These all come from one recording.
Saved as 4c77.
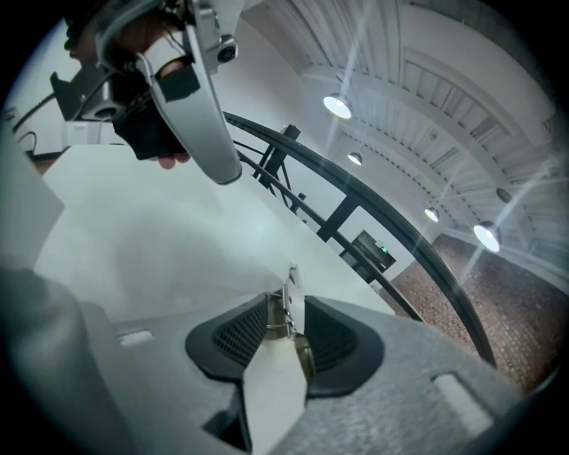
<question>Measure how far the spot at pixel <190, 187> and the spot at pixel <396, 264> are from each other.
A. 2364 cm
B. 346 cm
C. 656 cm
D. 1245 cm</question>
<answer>C. 656 cm</answer>
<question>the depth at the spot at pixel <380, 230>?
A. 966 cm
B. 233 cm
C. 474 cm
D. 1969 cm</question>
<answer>C. 474 cm</answer>
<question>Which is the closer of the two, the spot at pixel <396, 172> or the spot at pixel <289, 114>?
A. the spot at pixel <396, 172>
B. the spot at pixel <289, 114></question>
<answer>B. the spot at pixel <289, 114></answer>
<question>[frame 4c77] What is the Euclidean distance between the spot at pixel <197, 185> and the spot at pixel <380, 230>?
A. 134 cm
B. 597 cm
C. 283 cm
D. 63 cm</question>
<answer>B. 597 cm</answer>
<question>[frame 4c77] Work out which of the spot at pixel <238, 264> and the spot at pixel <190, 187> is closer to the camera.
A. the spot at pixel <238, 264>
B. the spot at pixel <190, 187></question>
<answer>A. the spot at pixel <238, 264></answer>
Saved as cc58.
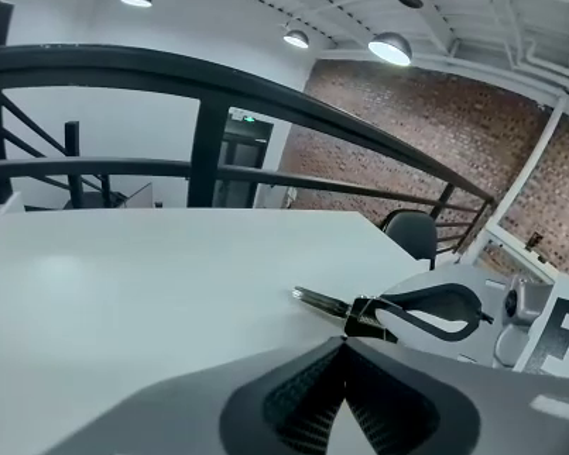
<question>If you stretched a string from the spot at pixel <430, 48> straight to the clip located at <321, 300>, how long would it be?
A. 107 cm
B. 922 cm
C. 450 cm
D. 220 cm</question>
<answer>C. 450 cm</answer>
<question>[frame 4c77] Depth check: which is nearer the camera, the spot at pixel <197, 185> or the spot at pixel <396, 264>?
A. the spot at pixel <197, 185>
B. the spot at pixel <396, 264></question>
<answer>A. the spot at pixel <197, 185></answer>
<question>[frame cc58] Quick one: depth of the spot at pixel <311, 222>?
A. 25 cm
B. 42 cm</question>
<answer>B. 42 cm</answer>
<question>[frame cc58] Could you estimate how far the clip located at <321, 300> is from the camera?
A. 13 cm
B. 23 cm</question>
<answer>B. 23 cm</answer>
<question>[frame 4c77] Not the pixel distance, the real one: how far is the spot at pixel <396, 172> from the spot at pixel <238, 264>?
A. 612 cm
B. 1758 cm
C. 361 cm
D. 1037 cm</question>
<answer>A. 612 cm</answer>
